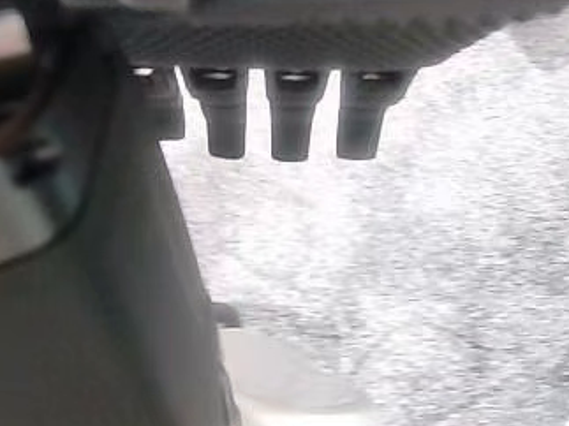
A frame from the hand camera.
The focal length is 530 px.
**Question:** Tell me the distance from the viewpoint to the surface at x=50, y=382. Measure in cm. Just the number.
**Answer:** 6.0

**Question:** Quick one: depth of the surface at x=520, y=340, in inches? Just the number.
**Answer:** 24.5

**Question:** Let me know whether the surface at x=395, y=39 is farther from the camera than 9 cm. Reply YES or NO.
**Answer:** NO

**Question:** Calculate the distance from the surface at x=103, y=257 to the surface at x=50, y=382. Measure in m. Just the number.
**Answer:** 0.017

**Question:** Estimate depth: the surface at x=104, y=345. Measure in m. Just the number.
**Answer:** 0.059

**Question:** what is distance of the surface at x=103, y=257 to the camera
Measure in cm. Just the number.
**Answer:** 5.6

